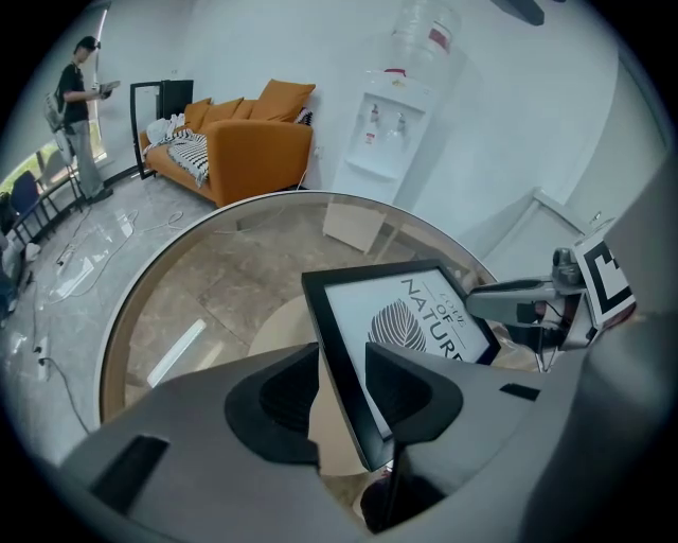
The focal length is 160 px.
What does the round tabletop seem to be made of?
The round tabletop seems to be made of glass.
Estimate depth: point (422, 230).
35.2 cm
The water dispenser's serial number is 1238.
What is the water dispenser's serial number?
The water dispenser's serial number is 1238.
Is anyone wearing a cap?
Yes, the person standing at left.
In the actual world, the orange sofa seen at (249, 143) is how far from point (466, 241)?
136.8 cm
Out of the orange sofa seen at (249, 143) and point (257, 157), which one is the farther away?
point (257, 157)
point (466, 241) further from lens than point (345, 124)
(yes/no)
yes
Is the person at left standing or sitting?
The person at left is standing.
